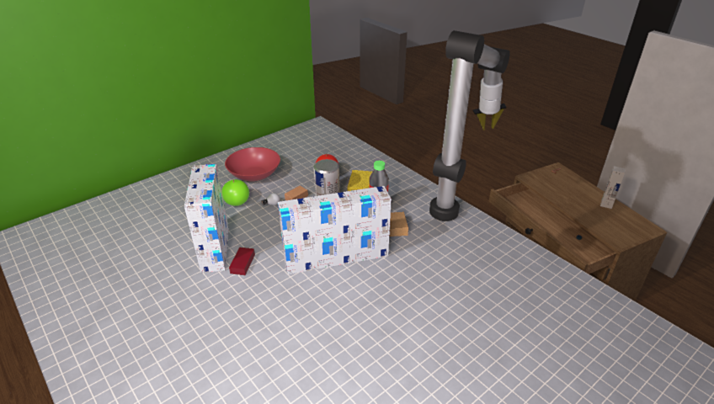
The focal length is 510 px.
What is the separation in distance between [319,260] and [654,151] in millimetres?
1709

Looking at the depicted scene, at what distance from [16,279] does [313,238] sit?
744 mm

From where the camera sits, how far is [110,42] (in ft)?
4.65

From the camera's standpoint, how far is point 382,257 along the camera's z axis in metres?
1.32

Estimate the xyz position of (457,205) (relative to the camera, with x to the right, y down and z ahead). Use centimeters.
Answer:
(28.5, 1.1, 144.7)

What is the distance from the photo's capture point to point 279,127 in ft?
6.35

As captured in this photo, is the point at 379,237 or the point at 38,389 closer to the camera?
the point at 379,237

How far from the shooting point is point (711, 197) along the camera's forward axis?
2099 millimetres

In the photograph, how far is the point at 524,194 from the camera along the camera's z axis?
233.5cm

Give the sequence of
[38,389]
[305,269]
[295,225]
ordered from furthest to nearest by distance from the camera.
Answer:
[38,389] > [305,269] > [295,225]

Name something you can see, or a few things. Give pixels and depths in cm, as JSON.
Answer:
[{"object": "box", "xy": [335, 229], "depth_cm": 122.8}, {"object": "bowl", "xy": [253, 163], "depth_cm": 167.8}, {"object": "block", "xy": [242, 261], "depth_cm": 128.0}, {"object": "sponge", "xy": [359, 180], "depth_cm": 156.9}]

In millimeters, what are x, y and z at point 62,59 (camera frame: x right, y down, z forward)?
(-784, -380, 1359)

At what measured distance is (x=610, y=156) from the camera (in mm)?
2377

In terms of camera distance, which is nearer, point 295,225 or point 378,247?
point 295,225

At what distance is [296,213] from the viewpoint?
1170 millimetres

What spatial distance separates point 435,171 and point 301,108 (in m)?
0.78

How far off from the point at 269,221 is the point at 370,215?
0.35 m

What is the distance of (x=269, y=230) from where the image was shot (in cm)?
141.3
